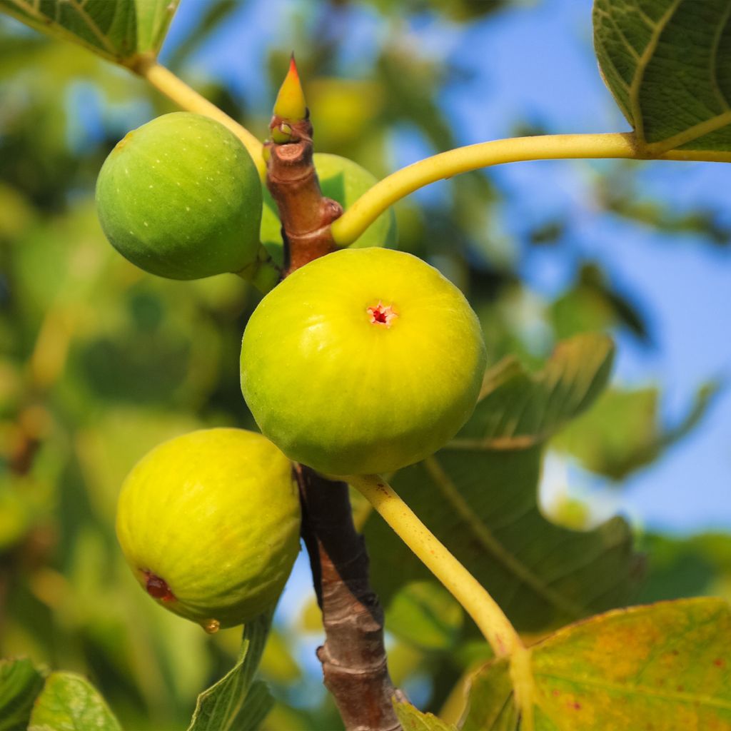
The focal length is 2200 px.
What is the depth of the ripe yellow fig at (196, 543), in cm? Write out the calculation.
Endpoints: (208, 429), (208, 632)
Physical span ≈ 3.9 cm
Span in the image = 632 - 429 = 203 px
Distance = focal length · physical span / span in the image = 2200 · 3.9 / 203 = 42.3 cm
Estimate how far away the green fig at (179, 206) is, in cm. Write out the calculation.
Endpoints: (179, 111), (179, 280)
Physical span ≈ 3.2 cm
Span in the image = 280 - 111 = 169 px
Distance = focal length · physical span / span in the image = 2200 · 3.2 / 169 = 41.7 cm
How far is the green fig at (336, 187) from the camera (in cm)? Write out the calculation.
Endpoints: (261, 219), (396, 219)
Physical span ≈ 2.7 cm
Span in the image = 396 - 261 = 135 px
Distance = focal length · physical span / span in the image = 2200 · 2.7 / 135 = 44.0 cm
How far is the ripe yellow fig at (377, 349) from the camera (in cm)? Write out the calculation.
Endpoints: (239, 364), (485, 364)
Physical span ≈ 4.4 cm
Span in the image = 485 - 239 = 246 px
Distance = focal length · physical span / span in the image = 2200 · 4.4 / 246 = 39.3 cm
